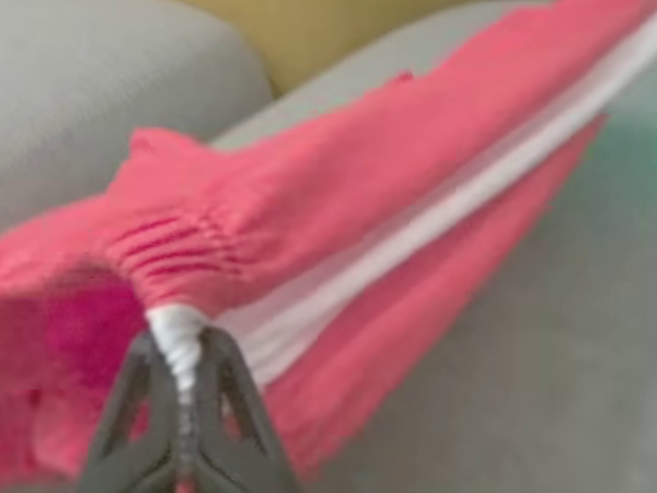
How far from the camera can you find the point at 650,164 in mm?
344

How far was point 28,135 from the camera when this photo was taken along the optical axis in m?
0.445

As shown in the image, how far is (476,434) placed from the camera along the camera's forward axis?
20.7cm

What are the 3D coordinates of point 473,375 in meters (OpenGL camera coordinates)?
(0.044, -0.040, -0.225)

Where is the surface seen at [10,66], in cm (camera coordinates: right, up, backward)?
(-23.1, 13.4, -49.1)

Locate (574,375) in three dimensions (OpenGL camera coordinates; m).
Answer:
(0.073, -0.040, -0.229)

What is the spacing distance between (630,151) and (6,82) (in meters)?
0.387

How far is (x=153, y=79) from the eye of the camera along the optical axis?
535 millimetres

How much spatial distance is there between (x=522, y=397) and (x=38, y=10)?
1.772ft

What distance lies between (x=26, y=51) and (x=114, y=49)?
2.66 inches

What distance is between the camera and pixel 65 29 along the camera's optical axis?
1.813ft

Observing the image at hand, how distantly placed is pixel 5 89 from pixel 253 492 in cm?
47.0

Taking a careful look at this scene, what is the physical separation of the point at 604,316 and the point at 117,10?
1.643 ft

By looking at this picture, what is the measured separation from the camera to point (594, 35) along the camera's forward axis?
295 millimetres

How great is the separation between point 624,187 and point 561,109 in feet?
0.288

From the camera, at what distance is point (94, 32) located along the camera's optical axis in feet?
1.823

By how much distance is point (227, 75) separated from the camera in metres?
0.608

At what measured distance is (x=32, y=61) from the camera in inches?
19.68
